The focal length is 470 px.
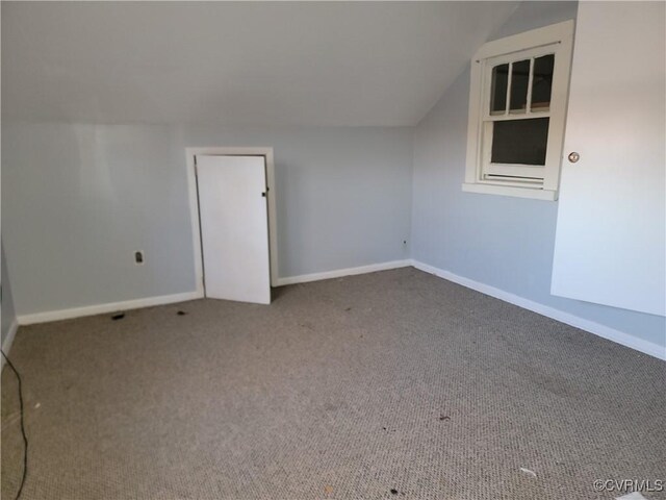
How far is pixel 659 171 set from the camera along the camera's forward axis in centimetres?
238

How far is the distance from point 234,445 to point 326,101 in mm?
2550

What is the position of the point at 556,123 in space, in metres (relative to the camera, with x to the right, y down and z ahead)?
(1.42, -0.80, 2.95)

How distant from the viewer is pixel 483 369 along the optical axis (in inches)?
101

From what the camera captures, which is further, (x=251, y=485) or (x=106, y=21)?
(x=106, y=21)

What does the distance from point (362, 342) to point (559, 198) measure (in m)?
1.50

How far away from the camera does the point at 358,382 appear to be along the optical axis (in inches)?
95.5

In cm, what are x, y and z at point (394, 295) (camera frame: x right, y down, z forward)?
(50, 36, 372)

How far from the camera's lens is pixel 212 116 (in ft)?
11.1

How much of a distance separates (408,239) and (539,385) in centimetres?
230

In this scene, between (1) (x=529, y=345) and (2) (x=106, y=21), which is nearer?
(2) (x=106, y=21)

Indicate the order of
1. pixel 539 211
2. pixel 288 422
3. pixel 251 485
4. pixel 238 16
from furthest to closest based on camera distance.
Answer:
pixel 539 211, pixel 238 16, pixel 288 422, pixel 251 485

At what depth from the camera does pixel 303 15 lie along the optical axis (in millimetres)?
2689

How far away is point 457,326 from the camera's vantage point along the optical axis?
3.12 m

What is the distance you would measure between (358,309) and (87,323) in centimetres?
190

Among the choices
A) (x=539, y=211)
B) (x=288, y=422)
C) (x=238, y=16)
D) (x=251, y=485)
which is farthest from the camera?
(x=539, y=211)

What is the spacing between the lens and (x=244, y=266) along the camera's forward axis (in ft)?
11.7

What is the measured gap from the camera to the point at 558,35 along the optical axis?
2879 mm

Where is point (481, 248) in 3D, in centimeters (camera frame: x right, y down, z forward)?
(119, -1, 373)

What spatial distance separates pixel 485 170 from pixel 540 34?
1017mm

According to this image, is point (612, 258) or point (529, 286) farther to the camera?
point (529, 286)

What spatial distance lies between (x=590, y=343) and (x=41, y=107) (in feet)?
12.1

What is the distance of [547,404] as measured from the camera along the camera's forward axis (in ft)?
7.26
